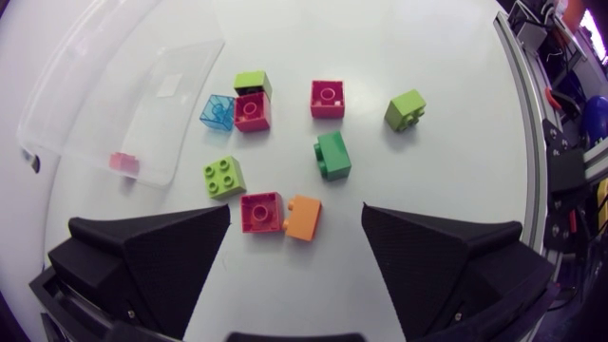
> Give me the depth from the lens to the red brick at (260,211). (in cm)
around 17.5 cm
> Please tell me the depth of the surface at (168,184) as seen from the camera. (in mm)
around 215 mm
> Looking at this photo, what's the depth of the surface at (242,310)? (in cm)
around 15.9 cm
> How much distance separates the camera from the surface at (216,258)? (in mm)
around 180 mm
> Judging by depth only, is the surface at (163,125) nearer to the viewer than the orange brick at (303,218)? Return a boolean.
false
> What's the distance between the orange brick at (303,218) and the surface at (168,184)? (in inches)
around 6.4 in
